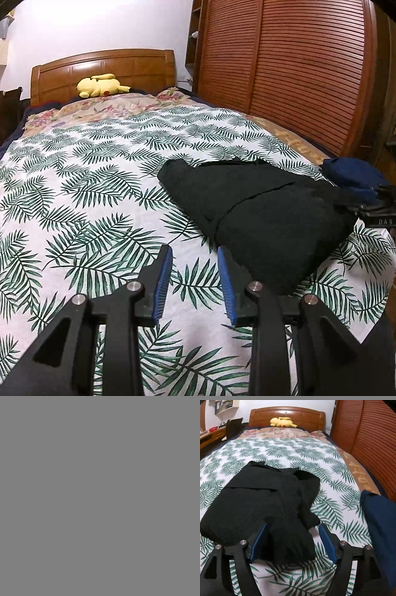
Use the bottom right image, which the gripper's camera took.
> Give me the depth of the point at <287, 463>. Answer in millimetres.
438
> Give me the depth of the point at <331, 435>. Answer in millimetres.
1216
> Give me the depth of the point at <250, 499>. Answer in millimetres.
175
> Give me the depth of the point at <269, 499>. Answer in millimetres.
177
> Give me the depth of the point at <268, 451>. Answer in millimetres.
524
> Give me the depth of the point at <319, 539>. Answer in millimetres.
196
